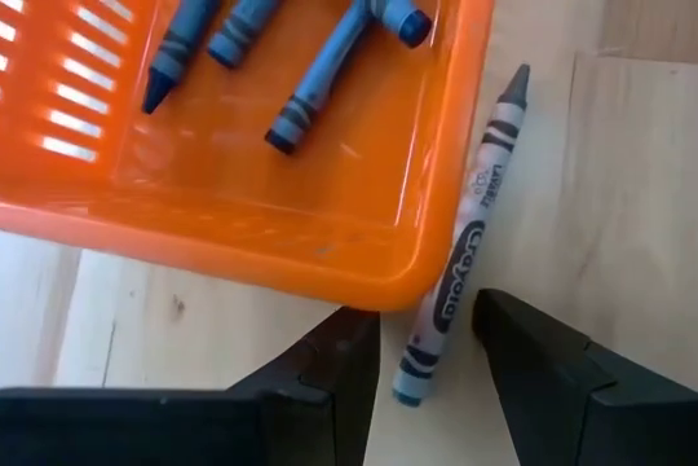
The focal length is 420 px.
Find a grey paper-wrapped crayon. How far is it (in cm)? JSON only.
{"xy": [440, 304], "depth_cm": 10.1}
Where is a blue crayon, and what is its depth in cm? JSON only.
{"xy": [189, 36], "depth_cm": 11.3}
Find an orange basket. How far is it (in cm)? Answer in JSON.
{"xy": [163, 188], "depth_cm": 11.6}
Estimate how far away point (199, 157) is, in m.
0.116
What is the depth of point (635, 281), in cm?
10.2
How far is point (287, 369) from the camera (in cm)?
6.4
